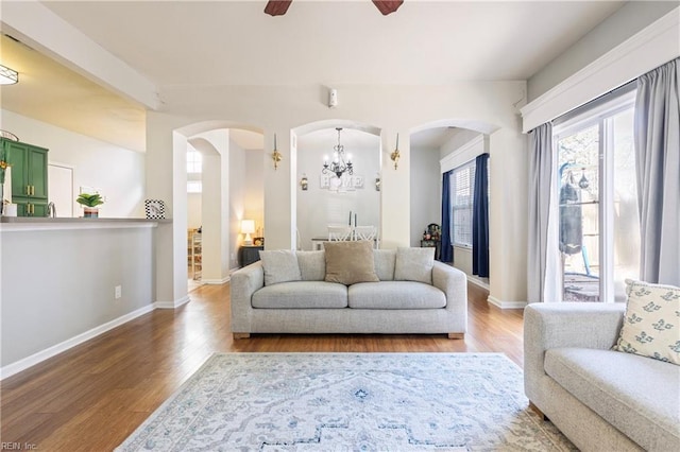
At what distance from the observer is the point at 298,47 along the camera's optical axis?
10.3 ft

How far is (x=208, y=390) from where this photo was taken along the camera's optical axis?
79.1 inches

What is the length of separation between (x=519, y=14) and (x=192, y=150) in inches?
280

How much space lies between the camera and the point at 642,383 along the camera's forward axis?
1228 mm

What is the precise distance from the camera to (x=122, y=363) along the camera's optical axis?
2.44m

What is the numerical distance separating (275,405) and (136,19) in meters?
3.29

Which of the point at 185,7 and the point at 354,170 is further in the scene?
the point at 354,170

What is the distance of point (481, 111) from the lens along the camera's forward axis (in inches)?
153

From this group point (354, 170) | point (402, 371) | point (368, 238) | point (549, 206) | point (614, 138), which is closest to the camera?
point (402, 371)

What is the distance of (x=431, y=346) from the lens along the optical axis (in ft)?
8.95

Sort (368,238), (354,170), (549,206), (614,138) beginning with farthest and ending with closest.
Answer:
(354,170) → (368,238) → (549,206) → (614,138)

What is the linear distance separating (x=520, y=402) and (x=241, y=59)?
388 centimetres

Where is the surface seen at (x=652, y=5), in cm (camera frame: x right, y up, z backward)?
(227, 160, -227)

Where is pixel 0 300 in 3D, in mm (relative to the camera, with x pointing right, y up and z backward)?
(-2385, -526, -2197)

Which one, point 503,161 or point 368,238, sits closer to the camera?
point 503,161

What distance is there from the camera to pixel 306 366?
2330 mm

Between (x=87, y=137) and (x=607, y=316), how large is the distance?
344 inches

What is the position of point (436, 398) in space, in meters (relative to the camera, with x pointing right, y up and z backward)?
(0.59, -1.05, -1.91)

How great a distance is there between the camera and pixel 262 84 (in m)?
3.92

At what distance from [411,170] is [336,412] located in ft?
20.5

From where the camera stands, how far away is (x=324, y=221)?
7.50 m

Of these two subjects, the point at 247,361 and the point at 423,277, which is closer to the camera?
the point at 247,361

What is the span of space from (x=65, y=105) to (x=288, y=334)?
4987 mm
